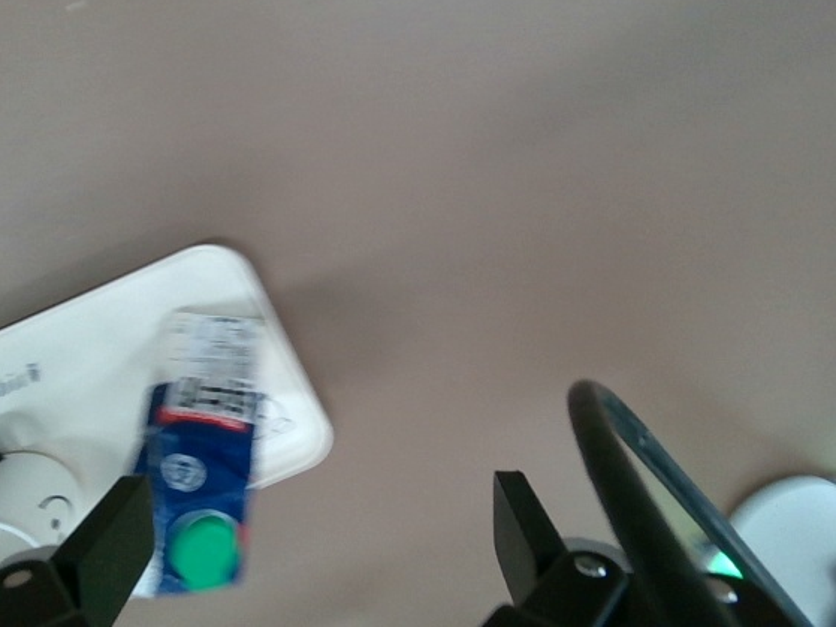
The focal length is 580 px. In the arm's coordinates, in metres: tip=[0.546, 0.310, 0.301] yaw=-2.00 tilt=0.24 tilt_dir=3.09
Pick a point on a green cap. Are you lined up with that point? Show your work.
Green cap: pixel (202, 551)
Going straight down, the gripper lands at: (305, 217)
Offset right in the picture ≈ -0.065 m
Offset up in the picture ≈ -0.136 m
Picture right, in the arm's axes = (cos(yaw), sin(yaw)) = (cos(-2.00), sin(-2.00)) = (-0.416, -0.909)
Picture up, in the arm's axes = (-sin(yaw), cos(yaw)) = (0.909, -0.416)
Move = offset right · picture right + offset up · picture up = -0.065 · (-0.416, -0.909) + (-0.136) · (0.909, -0.416) = (-0.097, 0.116) m
New position = tip + move = (0.546, 0.310) + (-0.097, 0.116) = (0.449, 0.426) m
Length of the move = √((-0.097)² + 0.116²) = 0.151 m
Lined up (within 0.02 m)? 0.151 ≥ 0.02, so no
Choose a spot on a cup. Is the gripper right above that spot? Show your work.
Cup: pixel (17, 506)
Going straight down, the gripper lands at: (305, 217)
Offset right in the picture ≈ -0.221 m
Offset up in the picture ≈ -0.188 m
Picture right, in the arm's axes = (cos(yaw), sin(yaw)) = (cos(-2.00), sin(-2.00)) = (-0.416, -0.909)
Picture up, in the arm's axes = (-sin(yaw), cos(yaw)) = (0.909, -0.416)
Move = offset right · picture right + offset up · picture up = -0.221 · (-0.416, -0.909) + (-0.188) · (0.909, -0.416) = (-0.079, 0.279) m
New position = tip + move = (0.546, 0.310) + (-0.079, 0.279) = (0.467, 0.589) m
Length of the move = √((-0.079)² + 0.279²) = 0.290 m
Lined up (within 0.02 m)? 0.290 ≥ 0.02, so no
